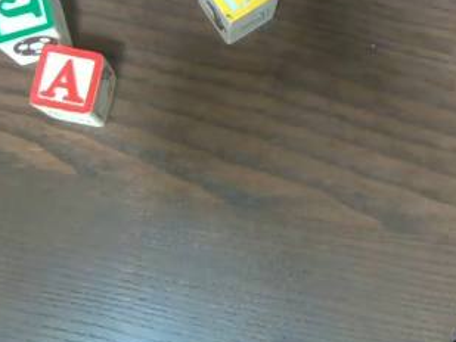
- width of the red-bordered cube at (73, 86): 0.036 metres
